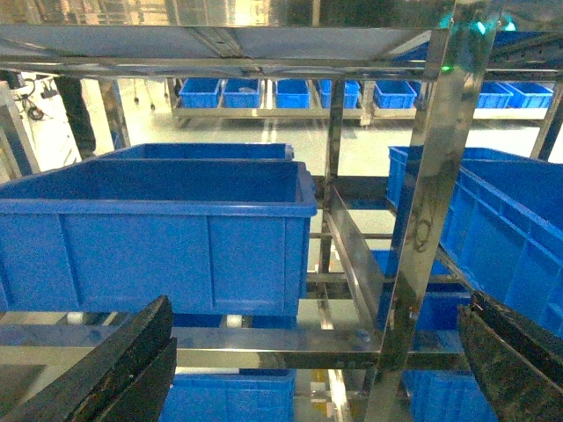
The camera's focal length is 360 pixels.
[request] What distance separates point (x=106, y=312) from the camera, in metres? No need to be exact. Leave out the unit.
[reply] 0.52
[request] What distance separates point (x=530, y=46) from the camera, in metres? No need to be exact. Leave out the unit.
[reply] 0.44
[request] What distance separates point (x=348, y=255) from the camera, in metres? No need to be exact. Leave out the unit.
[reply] 0.76
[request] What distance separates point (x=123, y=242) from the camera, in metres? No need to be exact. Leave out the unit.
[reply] 0.47
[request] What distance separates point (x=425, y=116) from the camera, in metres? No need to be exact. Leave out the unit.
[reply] 0.32
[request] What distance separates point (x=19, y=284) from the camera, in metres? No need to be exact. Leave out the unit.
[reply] 0.50
